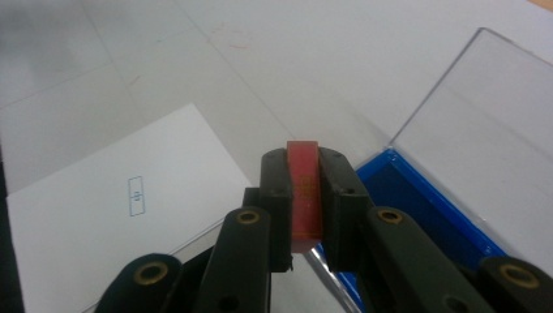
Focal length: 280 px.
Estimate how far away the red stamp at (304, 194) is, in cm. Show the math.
Real span ≈ 4.0 cm
Edges: (302, 140), (307, 250)
Span in pixels = √((307 - 302)² + (250 - 140)²) = 110 px
Depth = focal length × real span / span in pixels = 280 × 4.0 / 110 = 10.2 cm
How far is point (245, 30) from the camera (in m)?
0.29
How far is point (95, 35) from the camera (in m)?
0.30
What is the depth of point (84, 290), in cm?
16.7
